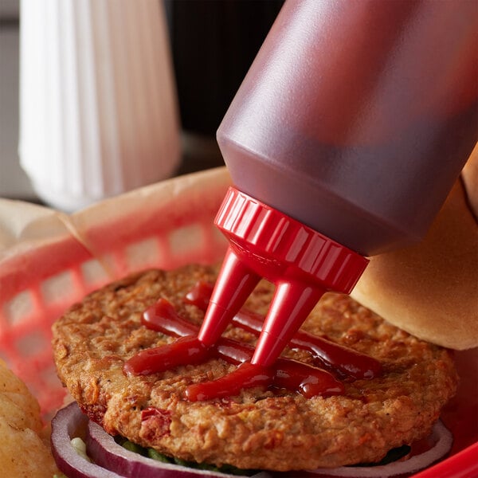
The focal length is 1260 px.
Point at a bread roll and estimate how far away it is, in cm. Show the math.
Location: (432, 274)
Opposite edges: (410, 333), (476, 150)
Size in pixels = √((476 − 410)² + (333 − 150)²) = 195 px
True size ≈ 5.5 cm
Distance = focal length × true size ÷ size in pixels = 1260 × 5.5 ÷ 195 = 35.5 cm
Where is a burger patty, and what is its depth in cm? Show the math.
Location: (256, 408)
Opposite edges: (56, 357), (438, 408)
Size in pixels = √((438 − 56)² + (408 − 357)²) = 385 px
True size ≈ 9.7 cm
Distance = focal length × true size ÷ size in pixels = 1260 × 9.7 ÷ 385 = 31.7 cm
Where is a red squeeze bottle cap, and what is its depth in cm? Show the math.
Location: (278, 265)
Opposite edges: (251, 361), (297, 221)
Size in pixels = √((297 − 251)² + (361 − 221)²) = 147 px
True size ≈ 3.6 cm
Distance = focal length × true size ÷ size in pixels = 1260 × 3.6 ÷ 147 = 30.9 cm
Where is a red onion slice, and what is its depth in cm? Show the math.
Location: (397, 466)
Opposite edges: (310, 472), (452, 444)
Size in pixels = √((452 − 310)² + (472 − 444)²) = 145 px
True size ≈ 3.7 cm
Distance = focal length × true size ÷ size in pixels = 1260 × 3.7 ÷ 145 = 32.2 cm
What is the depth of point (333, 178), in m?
0.292
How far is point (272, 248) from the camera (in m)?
0.302
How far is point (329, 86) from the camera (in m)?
0.294
